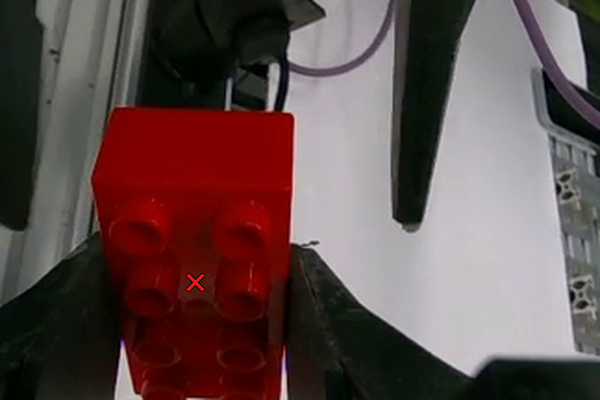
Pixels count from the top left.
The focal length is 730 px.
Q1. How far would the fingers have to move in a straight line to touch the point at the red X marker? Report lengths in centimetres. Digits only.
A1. 2.2

